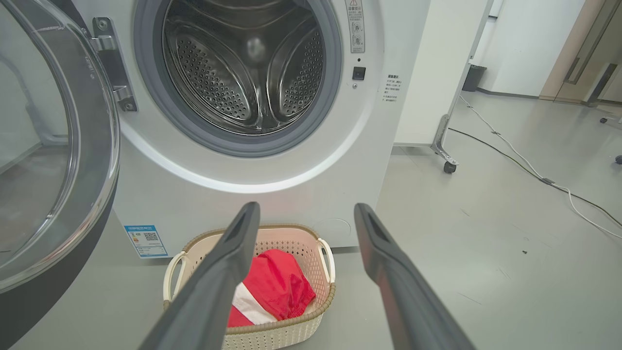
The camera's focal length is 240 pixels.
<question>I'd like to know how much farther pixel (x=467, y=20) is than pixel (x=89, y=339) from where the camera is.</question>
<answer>About 445mm.</answer>
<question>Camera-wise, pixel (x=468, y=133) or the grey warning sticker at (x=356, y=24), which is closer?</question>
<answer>The grey warning sticker at (x=356, y=24).</answer>
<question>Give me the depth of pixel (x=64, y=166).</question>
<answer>About 250mm.</answer>
